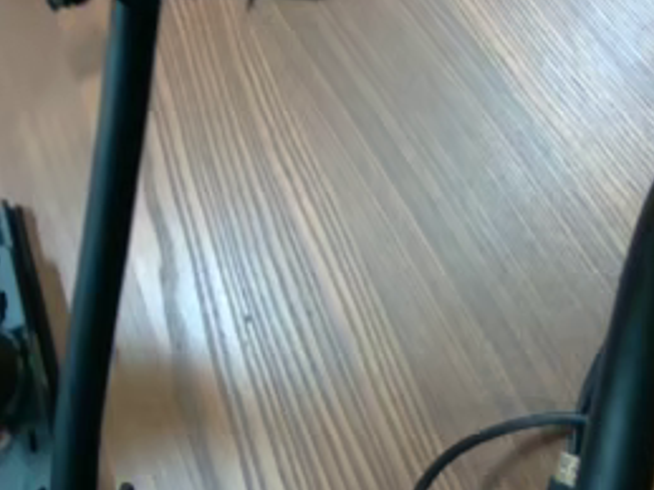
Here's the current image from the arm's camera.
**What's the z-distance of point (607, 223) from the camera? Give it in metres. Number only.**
0.406

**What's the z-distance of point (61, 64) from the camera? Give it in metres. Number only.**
0.666

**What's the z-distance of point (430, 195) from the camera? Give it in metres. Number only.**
0.459

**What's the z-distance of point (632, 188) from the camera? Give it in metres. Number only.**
0.404

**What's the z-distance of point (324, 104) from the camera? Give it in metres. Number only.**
0.517

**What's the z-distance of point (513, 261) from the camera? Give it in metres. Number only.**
0.424

